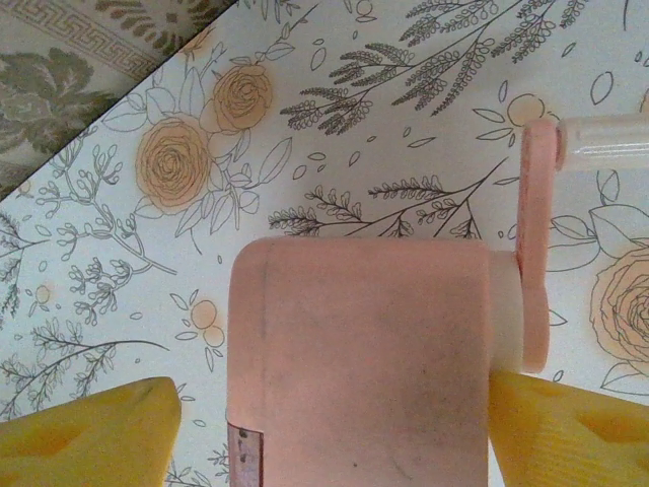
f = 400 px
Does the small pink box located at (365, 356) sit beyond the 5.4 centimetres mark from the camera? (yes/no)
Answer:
yes
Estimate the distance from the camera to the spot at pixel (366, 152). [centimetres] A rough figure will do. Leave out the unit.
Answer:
14
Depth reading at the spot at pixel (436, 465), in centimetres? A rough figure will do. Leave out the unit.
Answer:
8
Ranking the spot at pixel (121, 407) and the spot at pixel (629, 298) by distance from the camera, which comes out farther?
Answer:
spot at pixel (629, 298)
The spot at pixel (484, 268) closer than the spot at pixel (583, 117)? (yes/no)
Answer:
yes
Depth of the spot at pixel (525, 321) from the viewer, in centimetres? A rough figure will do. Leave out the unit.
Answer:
9
